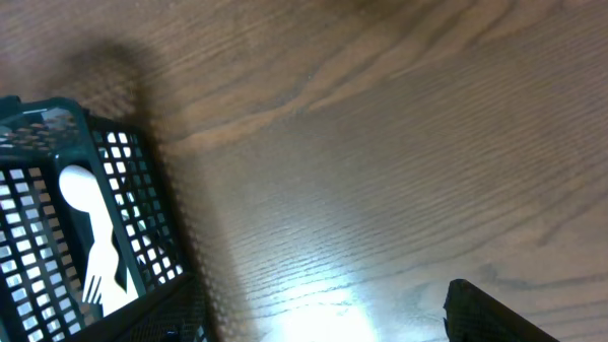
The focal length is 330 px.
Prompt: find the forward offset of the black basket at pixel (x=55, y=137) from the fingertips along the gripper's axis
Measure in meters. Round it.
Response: 0.20 meters.

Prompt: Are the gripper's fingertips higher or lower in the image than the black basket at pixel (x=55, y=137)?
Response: Lower.

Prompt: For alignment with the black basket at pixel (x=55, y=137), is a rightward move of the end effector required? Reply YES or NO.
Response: NO.

